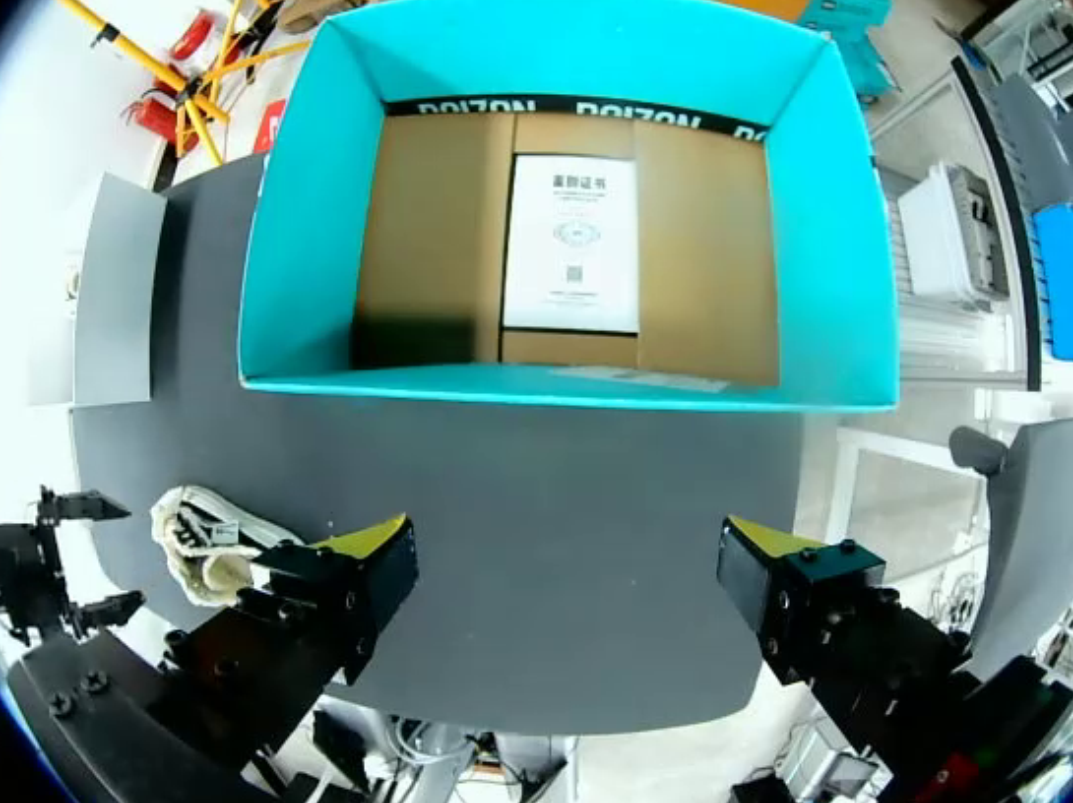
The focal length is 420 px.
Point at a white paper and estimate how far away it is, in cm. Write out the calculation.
Position in the image: (571, 278)
Opposite edges: (508, 240), (636, 246)
Size in the image = √((636 - 508)² + (246 - 240)²) = 128 px
Real size ≈ 11.1 cm
Distance from the camera = focal length × real size / size in the image = 420 × 11.1 / 128 = 36.4 cm
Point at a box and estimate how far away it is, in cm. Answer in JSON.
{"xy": [768, 89], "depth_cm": 26.3}
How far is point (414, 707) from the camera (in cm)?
35.2
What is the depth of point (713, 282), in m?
0.34
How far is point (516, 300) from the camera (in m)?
0.34
